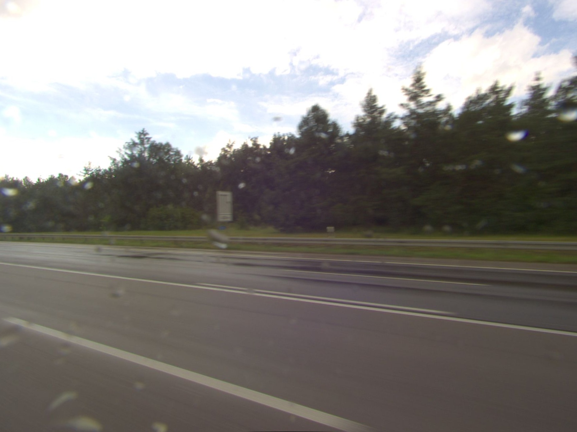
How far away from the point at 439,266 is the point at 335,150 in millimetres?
20447

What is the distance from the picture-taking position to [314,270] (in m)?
11.4

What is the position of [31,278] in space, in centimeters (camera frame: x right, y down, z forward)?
(-719, 169, 987)

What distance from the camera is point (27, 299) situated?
7.16m

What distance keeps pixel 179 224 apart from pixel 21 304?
35.5m

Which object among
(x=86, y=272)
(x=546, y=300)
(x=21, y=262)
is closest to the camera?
(x=546, y=300)

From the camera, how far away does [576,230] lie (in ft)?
73.3

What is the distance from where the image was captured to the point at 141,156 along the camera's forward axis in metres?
47.0

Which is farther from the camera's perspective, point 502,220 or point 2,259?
point 502,220

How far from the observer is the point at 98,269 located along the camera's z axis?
12.0 meters

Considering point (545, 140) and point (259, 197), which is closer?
point (545, 140)

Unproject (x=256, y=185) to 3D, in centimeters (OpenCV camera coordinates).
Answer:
(-457, -426, 5111)

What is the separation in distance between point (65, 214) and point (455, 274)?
2799 inches

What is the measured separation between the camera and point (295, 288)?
8261 millimetres

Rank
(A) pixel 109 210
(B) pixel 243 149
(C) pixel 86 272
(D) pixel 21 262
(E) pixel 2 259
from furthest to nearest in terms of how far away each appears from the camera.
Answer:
1. (B) pixel 243 149
2. (A) pixel 109 210
3. (E) pixel 2 259
4. (D) pixel 21 262
5. (C) pixel 86 272

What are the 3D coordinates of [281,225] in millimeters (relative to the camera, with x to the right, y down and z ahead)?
(-634, 768, 30799)

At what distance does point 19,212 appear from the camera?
64797 mm

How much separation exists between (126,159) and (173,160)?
7761 millimetres

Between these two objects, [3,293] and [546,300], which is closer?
[546,300]

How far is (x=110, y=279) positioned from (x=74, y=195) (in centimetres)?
6513

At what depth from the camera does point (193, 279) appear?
31.4 feet

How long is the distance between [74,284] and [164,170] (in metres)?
42.4

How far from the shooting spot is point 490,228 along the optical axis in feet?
88.7
